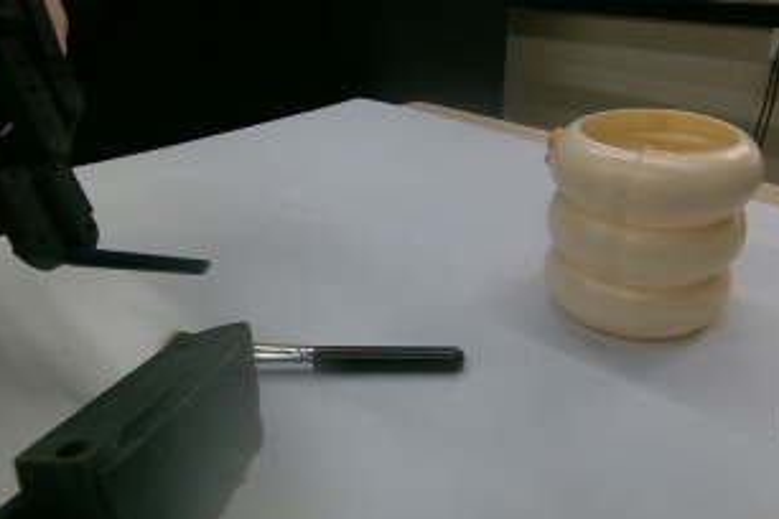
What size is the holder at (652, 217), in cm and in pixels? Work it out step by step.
Actual span ≈ 12.8 cm
Opposite edges: (650, 339), (655, 110)
Span in the image = √((655 − 650)² + (339 − 110)²) = 229 px
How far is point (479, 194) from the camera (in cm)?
46.2
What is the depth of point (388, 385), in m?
0.267
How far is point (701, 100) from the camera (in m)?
1.462
